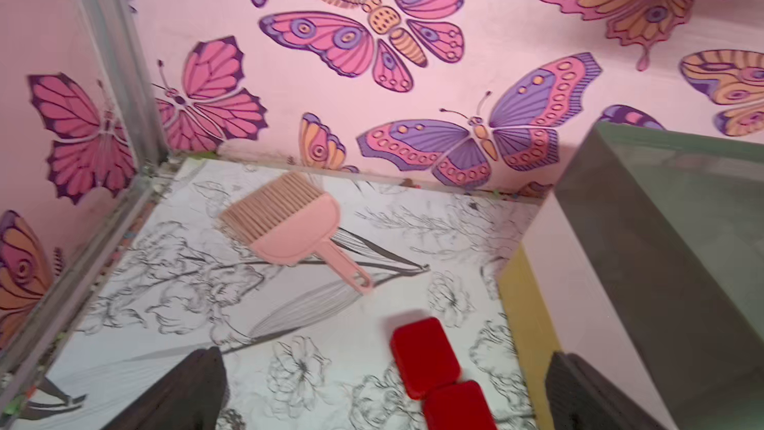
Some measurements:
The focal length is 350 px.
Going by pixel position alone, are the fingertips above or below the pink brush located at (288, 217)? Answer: Below
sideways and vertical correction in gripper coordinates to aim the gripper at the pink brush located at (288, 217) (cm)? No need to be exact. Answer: 12 cm to the left and 15 cm down
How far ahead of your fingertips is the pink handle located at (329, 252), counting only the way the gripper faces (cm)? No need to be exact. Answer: ~26 cm
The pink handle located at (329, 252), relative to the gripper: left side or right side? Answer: Left
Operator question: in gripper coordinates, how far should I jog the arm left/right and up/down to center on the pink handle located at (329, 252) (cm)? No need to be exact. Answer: 7 cm to the left and 17 cm down
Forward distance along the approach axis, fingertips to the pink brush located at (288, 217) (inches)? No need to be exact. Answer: ~12 in
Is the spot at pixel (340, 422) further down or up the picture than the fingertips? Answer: Down
